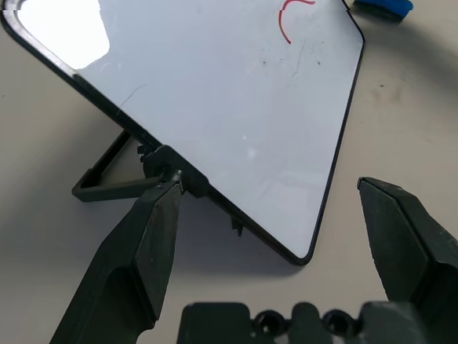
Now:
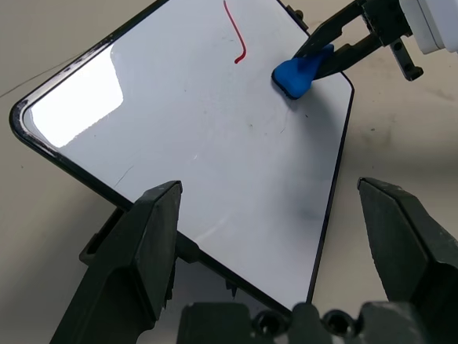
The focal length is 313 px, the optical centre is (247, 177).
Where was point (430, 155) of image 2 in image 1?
[438, 115]
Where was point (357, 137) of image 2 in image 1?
[365, 93]
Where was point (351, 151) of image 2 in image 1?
[359, 105]
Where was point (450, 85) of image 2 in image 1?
out of view
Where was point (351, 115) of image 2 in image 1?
[361, 68]
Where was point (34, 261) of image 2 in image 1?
[23, 191]
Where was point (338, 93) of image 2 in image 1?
[349, 42]
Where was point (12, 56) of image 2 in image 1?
out of view
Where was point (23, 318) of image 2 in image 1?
[15, 247]
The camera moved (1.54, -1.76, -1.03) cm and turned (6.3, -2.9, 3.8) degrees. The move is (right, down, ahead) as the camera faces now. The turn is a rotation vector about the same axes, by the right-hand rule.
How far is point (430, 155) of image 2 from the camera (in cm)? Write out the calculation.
Same point in image 1: (438, 115)
Lens distortion: small
Without the rotation = (438, 115) rotated by (-6.3, 2.9, -3.8) degrees = (453, 136)
Parallax in x = 453 − 430 = 23 px
Pixels from centre = 453 − 247 = 206 px
Depth = (focal length × move right − pixels from centre × move ahead) / parallax = (313 × 1.54 − 206 × (-1.03)) / 23 = (482.02 − (-212.18)) / 23 = 694.2 / 23 = 30.2 cm
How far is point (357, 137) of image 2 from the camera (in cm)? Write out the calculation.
Same point in image 1: (365, 93)
Lens distortion: small
Without the rotation = (365, 93) rotated by (-6.3, 2.9, -3.8) degrees = (376, 120)
Parallax in x = 376 − 357 = 19 px
Pixels from centre = 376 − 247 = 129 px
Depth = (focal length × move right − pixels from centre × move ahead) / parallax = (313 × 1.54 − 129 × (-1.03)) / 19 = (482.02 − (-132.87)) / 19 = 614.89 / 19 = 32.4 cm
